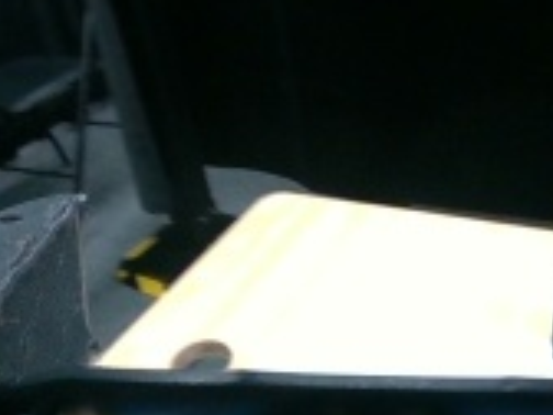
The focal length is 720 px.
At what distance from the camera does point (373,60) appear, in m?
approximately 1.382 meters

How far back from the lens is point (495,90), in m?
approximately 1.245 meters

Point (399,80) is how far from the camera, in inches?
approximately 53.8 inches

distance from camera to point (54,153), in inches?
approximately 96.9 inches

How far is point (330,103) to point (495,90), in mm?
approximately 371 millimeters

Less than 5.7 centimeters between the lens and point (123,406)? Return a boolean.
false

